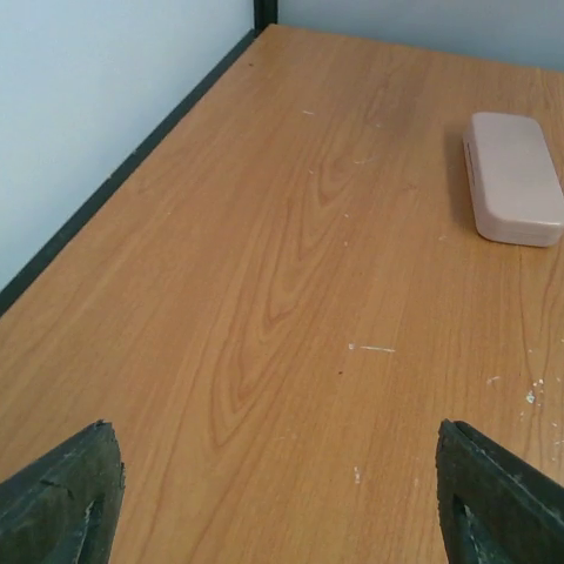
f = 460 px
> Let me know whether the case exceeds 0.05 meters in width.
Yep
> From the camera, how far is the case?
0.41 meters
